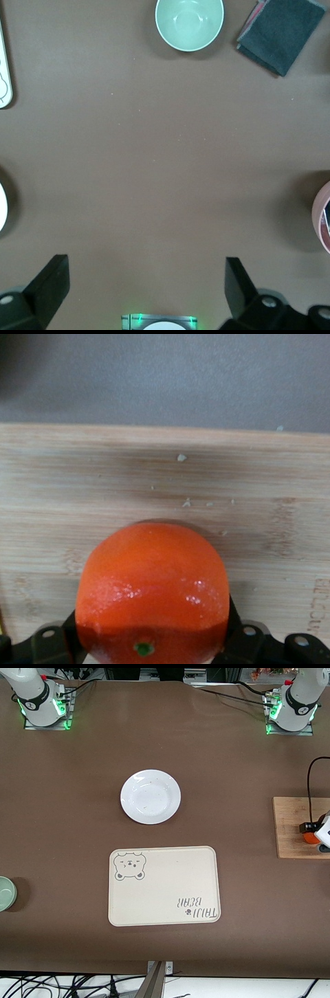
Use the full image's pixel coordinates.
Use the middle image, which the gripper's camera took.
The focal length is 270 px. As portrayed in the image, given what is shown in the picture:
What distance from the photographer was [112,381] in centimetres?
14.8

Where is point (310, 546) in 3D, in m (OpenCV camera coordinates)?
(0.085, 0.027, 0.150)

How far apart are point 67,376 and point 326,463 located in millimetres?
148

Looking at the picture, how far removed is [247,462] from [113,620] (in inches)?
3.95

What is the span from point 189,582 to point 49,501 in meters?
0.095

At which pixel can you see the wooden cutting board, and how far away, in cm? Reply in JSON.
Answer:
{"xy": [282, 506], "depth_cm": 14.6}

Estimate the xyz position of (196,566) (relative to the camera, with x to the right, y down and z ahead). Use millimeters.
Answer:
(14, 29, 113)

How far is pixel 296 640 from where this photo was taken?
0.324 ft

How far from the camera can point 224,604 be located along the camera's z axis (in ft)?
0.383

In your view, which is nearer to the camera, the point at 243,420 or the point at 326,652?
the point at 326,652

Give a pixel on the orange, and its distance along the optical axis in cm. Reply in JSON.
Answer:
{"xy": [152, 589], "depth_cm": 10.6}

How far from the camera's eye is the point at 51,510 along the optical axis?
0.513 feet

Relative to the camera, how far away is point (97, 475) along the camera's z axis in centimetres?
14.9

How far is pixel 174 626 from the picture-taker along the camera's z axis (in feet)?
0.347

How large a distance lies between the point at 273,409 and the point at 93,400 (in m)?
0.101

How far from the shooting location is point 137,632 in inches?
4.17

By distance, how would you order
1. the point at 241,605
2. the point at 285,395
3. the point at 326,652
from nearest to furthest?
1. the point at 326,652
2. the point at 285,395
3. the point at 241,605

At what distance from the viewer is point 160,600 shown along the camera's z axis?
0.105 meters

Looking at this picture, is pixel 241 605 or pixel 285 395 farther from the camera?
pixel 241 605
